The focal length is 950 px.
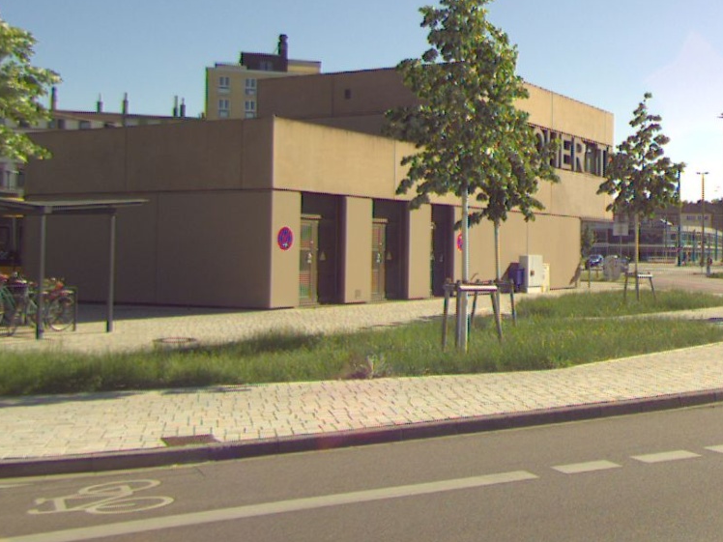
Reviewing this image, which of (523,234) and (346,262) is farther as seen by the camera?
(523,234)

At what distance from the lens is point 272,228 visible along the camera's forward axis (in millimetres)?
24483

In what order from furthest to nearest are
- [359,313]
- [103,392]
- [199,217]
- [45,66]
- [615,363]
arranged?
1. [199,217]
2. [359,313]
3. [45,66]
4. [615,363]
5. [103,392]

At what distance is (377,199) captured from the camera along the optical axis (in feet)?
93.0

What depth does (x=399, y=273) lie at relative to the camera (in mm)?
28941

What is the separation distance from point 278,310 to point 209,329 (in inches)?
172

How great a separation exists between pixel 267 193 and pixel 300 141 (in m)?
1.72

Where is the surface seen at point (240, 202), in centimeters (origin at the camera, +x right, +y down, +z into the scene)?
(-286, -165, 2466)

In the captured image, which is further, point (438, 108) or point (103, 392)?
point (438, 108)

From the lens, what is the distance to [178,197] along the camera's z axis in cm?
2591

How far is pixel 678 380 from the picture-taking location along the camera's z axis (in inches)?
373

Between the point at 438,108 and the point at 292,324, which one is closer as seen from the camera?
the point at 438,108

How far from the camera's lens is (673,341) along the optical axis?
14448 mm

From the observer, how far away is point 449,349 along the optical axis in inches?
486

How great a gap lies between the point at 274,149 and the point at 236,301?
147 inches

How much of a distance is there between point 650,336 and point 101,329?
10.4 metres

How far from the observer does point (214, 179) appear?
25213 millimetres

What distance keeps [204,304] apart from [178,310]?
4.70 feet

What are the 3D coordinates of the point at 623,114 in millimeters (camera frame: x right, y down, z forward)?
(7286, -4215, 25718)

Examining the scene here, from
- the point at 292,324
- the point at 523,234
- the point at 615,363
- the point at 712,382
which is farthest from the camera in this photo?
the point at 523,234

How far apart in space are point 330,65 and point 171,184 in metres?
10.4

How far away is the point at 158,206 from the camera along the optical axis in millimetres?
26324

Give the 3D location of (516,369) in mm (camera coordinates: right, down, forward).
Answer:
(1829, 1125, 11203)
